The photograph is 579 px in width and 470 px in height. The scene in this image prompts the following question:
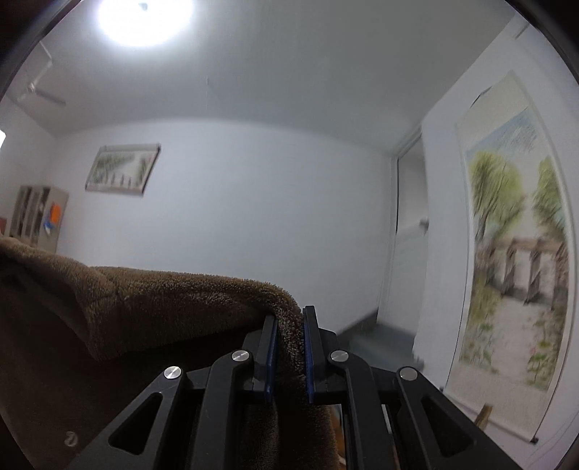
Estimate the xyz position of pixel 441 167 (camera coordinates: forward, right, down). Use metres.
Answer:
(1.386, 1.168, -0.705)

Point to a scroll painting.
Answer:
(514, 253)

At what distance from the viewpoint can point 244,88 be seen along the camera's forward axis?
1.675 m

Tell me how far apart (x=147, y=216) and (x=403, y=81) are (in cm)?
279.9

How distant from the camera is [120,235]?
194.5 centimetres

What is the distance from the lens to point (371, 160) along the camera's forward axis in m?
2.415

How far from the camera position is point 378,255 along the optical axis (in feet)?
7.422

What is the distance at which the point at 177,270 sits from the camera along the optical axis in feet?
6.543

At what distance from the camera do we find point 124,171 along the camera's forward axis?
201.9cm

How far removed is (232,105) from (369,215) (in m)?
1.938

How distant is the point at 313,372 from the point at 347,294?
218.8 centimetres

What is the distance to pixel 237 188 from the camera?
7.107 feet

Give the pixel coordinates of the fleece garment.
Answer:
[152, 307]

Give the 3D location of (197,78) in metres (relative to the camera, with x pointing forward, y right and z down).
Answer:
(1.503, -0.947, -1.732)

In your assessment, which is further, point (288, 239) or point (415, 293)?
point (288, 239)

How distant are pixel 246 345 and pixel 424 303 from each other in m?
1.683

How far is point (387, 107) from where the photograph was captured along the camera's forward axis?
64.67 inches

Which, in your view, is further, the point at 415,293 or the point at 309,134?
the point at 309,134
